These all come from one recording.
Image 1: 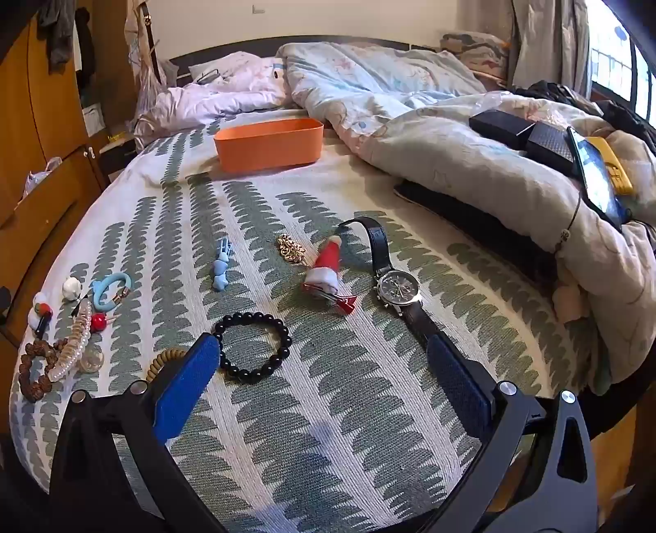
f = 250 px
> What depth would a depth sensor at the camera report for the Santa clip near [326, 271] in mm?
208
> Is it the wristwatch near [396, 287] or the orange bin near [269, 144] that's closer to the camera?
wristwatch
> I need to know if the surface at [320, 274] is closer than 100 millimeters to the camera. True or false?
False.
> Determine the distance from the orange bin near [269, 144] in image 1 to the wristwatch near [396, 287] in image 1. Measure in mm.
317
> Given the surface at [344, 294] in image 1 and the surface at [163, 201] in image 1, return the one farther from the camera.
surface at [163, 201] in image 1
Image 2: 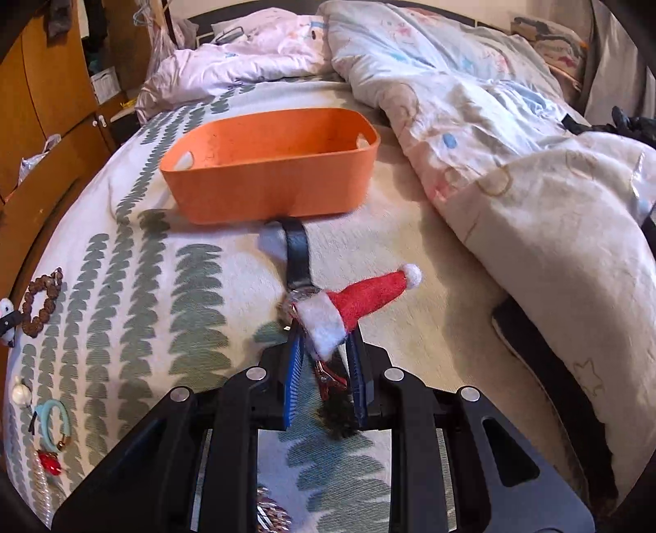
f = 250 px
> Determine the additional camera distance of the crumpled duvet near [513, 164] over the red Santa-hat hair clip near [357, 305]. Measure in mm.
39
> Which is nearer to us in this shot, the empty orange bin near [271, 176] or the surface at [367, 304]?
surface at [367, 304]
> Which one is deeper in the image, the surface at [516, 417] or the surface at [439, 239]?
surface at [439, 239]
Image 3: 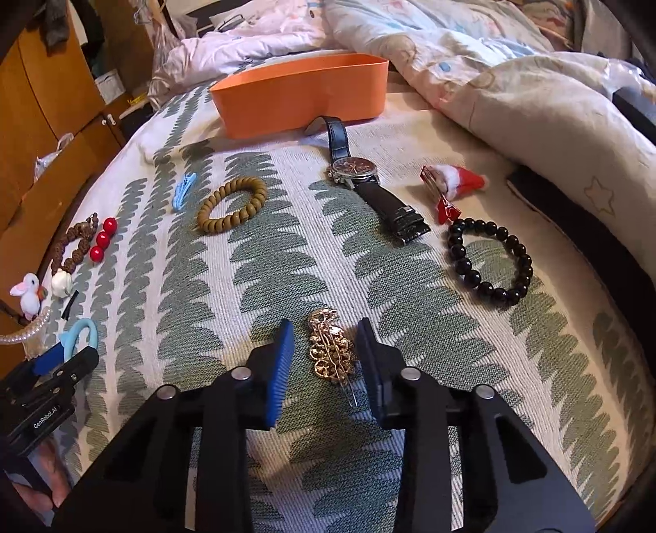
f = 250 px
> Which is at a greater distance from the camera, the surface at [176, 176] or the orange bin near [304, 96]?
surface at [176, 176]
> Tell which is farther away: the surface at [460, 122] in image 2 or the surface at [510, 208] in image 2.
surface at [460, 122] in image 2
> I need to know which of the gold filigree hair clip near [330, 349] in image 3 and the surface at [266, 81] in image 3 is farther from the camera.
surface at [266, 81] in image 3
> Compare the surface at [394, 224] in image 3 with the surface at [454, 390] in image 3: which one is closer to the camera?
surface at [454, 390] in image 3
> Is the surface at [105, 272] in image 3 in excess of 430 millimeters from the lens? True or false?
False.
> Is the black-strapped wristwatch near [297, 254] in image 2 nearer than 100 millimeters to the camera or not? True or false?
False.
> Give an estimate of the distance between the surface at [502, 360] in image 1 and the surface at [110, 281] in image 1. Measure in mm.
447
